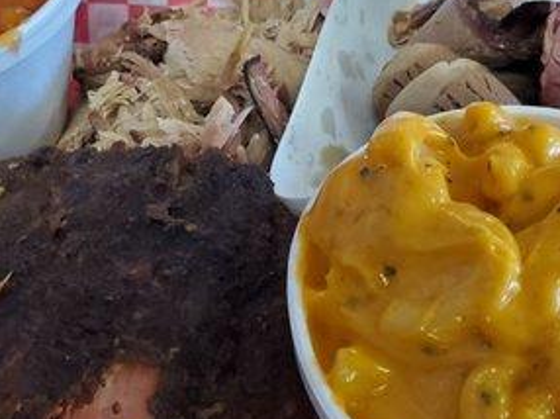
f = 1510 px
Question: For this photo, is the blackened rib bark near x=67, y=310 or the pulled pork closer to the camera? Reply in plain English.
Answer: The blackened rib bark is in front.

